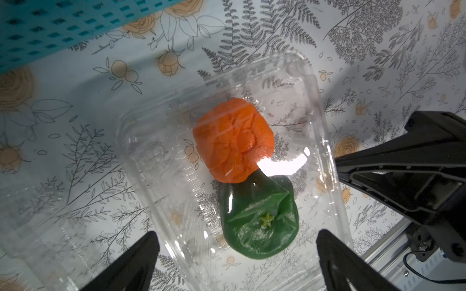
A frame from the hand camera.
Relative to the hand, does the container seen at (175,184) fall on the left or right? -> Left.
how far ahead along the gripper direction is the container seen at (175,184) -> 6 cm.
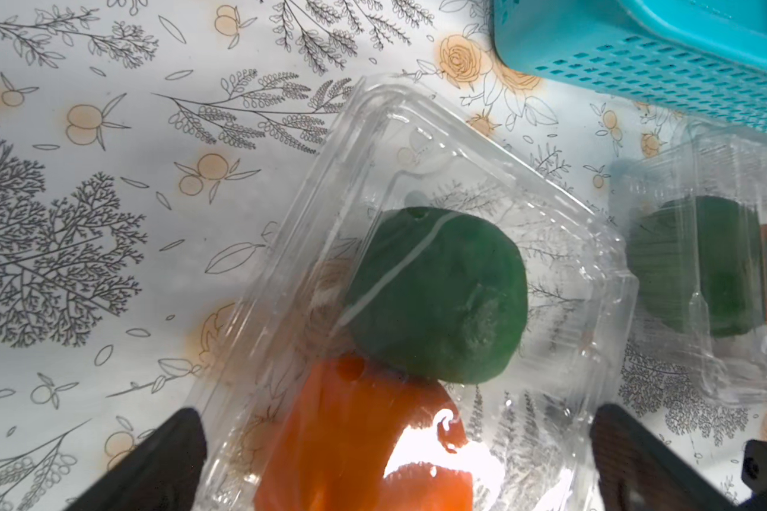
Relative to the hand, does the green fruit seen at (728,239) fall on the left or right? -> Right.
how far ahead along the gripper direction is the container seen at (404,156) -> 13 cm.
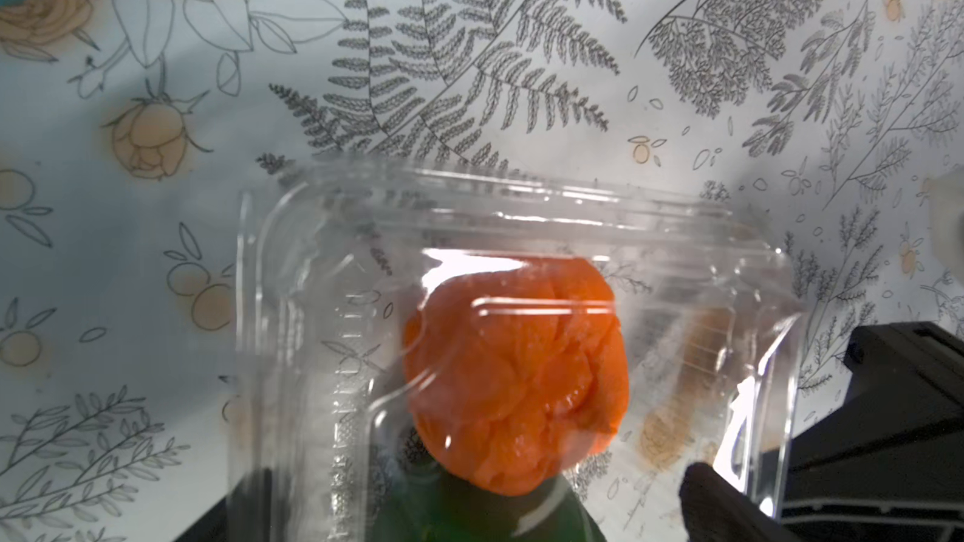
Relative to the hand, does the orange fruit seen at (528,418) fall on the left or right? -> Right.
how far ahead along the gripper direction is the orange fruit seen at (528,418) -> 1 cm.
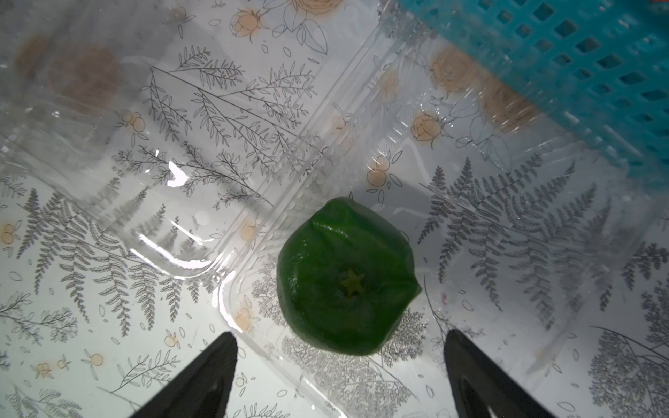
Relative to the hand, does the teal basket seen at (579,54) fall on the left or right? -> Right.
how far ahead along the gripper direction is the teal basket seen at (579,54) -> 7 cm.
